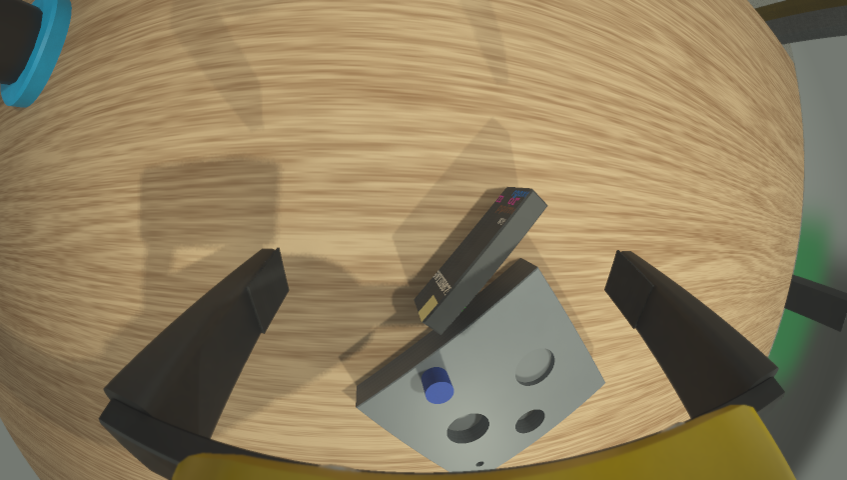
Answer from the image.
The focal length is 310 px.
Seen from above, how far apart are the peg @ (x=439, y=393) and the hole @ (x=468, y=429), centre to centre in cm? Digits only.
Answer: 4.3
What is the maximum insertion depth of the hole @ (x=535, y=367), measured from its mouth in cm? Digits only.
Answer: 0.3
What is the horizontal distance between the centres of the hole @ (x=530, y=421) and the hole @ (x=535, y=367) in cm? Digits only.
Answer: 4.0
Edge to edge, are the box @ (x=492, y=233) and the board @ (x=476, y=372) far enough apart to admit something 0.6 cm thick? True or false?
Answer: true
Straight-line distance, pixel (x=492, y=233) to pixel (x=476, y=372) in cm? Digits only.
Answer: 6.7
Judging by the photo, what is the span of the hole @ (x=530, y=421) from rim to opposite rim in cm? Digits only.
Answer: 1.9
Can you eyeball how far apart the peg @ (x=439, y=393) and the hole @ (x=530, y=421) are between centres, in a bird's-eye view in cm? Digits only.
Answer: 7.1
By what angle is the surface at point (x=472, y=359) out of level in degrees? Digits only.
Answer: 0
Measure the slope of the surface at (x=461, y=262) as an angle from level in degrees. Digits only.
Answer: 90
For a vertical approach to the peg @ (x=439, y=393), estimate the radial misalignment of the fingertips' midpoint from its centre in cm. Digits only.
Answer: 6.2
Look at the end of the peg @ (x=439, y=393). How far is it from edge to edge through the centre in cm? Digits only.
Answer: 1.3
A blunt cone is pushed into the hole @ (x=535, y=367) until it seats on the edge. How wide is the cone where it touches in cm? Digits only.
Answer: 2.3
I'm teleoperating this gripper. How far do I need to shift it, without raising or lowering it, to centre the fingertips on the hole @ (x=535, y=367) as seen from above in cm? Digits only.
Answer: 8.4
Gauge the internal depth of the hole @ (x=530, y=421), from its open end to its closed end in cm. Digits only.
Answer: 1.2
